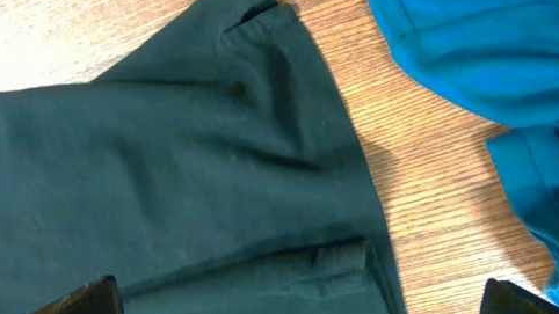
**how far away is the spot at pixel <398, 103> from the spot at pixel <9, 283>
(in centimeters) Leave out the unit.**
28.4

**how far away is the spot at pixel <380, 117> from the spot at pixel <296, 173>
(in centimeters) Leave out the unit.**
5.8

**how far away is the spot at pixel <242, 248> from the spot at pixel <350, 308>
(in centimeters) Leave out the unit.**
7.3

**Guess how far the spot at pixel <242, 248> is from the lens. (in centimeters) Leave out the unit.**
23.1

